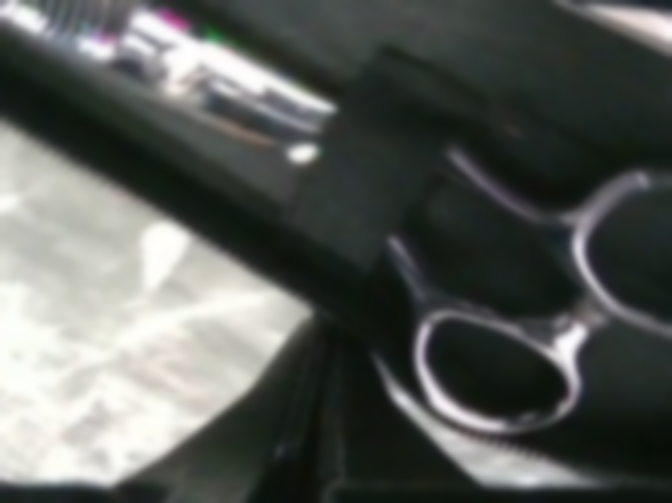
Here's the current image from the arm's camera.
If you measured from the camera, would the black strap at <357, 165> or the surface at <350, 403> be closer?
The nearer one is the surface at <350, 403>.
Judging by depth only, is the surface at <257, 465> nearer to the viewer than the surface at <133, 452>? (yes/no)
yes
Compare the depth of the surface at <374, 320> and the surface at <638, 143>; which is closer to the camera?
The surface at <638, 143> is the nearer one.
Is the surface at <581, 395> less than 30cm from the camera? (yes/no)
yes
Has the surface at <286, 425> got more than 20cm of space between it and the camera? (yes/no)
no
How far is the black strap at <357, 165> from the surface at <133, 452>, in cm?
Estimated: 10.8cm.
